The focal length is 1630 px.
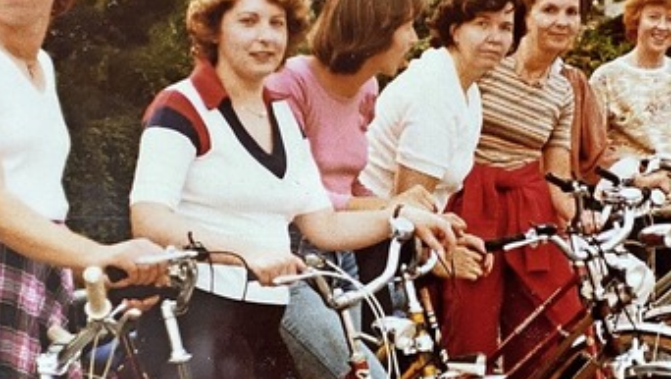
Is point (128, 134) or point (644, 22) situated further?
point (644, 22)

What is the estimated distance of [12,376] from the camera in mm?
3358

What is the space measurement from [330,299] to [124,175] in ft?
2.28

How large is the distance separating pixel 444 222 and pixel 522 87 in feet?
4.20

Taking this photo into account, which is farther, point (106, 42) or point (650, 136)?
point (650, 136)

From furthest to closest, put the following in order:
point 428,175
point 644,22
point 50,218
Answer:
point 644,22 → point 428,175 → point 50,218

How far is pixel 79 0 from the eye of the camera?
3531 mm

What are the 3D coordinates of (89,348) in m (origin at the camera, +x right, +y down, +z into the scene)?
(-0.51, 0.33, 3.41)

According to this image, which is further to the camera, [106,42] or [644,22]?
[644,22]

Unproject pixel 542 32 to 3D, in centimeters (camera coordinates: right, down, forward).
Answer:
(57, -43, 446)

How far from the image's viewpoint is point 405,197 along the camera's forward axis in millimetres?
3934

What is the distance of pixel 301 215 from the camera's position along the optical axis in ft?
11.9

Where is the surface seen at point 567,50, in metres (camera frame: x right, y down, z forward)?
(0.68, -0.41, 4.77)

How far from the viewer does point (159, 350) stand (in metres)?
3.47

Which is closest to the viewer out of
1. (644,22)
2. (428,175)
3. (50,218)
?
(50,218)

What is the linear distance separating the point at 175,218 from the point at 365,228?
18.7 inches

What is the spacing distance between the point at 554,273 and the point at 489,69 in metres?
0.59

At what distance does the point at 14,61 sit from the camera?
3.34 m

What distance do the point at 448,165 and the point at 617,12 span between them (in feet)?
3.49

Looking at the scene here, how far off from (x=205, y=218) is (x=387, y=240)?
0.79 m

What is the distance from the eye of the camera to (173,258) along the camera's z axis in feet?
9.03

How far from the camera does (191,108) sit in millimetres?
3436

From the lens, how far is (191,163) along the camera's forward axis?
341cm
